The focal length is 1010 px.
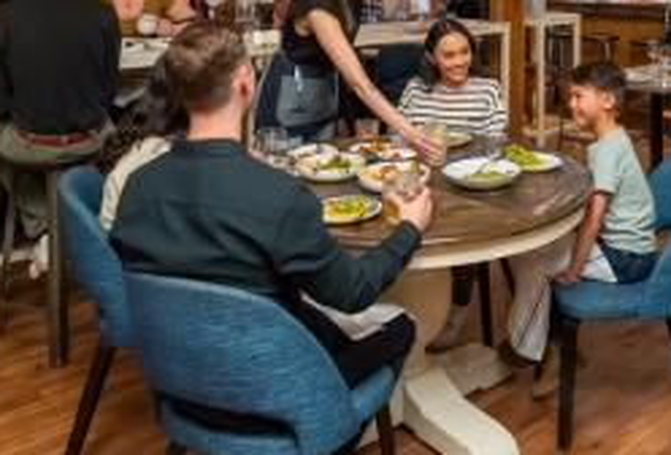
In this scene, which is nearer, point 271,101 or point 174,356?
point 174,356

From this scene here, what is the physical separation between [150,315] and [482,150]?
1.74 metres

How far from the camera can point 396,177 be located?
2.71m

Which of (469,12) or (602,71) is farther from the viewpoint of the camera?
(469,12)

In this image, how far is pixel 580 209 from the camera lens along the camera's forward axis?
9.28 feet

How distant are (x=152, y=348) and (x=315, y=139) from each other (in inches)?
72.5

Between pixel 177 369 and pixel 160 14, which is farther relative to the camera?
pixel 160 14

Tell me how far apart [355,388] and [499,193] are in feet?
2.83

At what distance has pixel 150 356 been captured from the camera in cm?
208

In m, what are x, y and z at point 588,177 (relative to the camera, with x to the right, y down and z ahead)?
(0.78, -0.15, 3.04)

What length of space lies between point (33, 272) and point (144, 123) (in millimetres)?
1958

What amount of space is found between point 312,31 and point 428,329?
3.78ft

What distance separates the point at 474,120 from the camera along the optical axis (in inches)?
147

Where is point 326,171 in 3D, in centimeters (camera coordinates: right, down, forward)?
(-2, -17, 307)

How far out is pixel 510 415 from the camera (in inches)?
131

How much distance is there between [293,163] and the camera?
3.22 meters

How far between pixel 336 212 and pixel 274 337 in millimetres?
747

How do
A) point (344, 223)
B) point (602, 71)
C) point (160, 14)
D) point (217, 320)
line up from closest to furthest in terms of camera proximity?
1. point (217, 320)
2. point (344, 223)
3. point (602, 71)
4. point (160, 14)

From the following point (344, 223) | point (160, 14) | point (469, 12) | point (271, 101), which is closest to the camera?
point (344, 223)

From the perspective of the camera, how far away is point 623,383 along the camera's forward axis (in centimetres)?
351

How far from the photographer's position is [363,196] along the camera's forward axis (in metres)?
2.85

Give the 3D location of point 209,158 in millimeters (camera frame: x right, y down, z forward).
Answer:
(-238, -136, 1995)
